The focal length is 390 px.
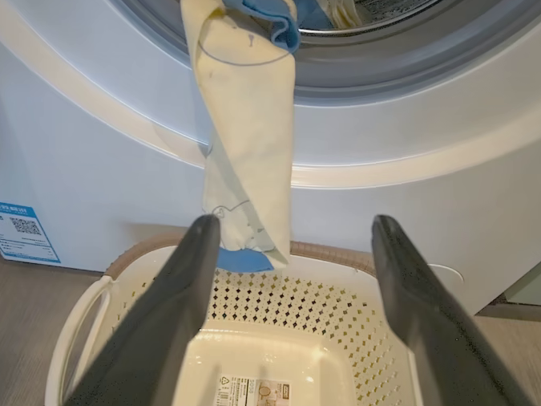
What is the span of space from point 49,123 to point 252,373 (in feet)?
1.097

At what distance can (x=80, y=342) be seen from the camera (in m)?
0.358

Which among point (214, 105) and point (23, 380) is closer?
point (214, 105)

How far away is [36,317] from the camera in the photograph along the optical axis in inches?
19.25

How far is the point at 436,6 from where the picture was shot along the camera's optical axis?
0.877 ft

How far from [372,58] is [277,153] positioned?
9.8 centimetres

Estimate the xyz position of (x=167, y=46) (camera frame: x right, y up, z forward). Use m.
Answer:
(-0.072, 0.109, 0.270)

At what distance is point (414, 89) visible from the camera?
10.81 inches

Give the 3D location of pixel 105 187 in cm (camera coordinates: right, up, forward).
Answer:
(-15.0, 1.4, 36.7)

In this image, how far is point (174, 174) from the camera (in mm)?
343

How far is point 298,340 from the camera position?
0.481 meters

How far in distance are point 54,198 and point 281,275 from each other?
0.780 feet

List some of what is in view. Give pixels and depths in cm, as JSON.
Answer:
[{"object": "cream basket", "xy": [340, 309], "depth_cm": 43.9}, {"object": "blue sticker", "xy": [12, 228], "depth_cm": 44.0}, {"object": "white washing machine", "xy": [506, 156], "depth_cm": 28.7}]

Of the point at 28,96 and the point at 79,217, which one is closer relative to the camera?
the point at 28,96

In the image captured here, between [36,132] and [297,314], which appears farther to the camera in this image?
[297,314]

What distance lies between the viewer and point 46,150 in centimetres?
33.5

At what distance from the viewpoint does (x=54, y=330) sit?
0.481 m

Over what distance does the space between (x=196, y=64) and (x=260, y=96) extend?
48 mm
